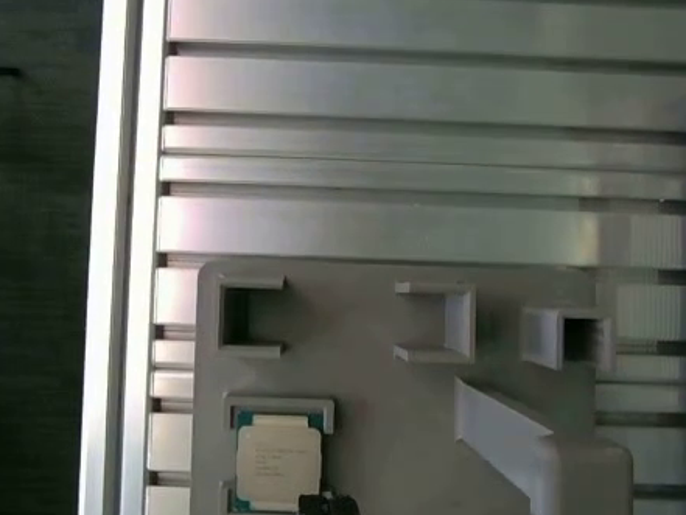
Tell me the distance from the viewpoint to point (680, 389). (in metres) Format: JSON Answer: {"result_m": 0.353}
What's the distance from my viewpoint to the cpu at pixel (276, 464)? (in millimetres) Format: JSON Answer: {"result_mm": 313}
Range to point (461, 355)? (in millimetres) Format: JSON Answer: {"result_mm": 300}
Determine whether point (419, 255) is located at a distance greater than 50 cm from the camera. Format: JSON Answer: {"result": false}
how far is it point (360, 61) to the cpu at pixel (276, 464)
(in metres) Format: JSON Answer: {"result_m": 0.223}
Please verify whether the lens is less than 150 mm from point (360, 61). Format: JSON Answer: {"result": false}
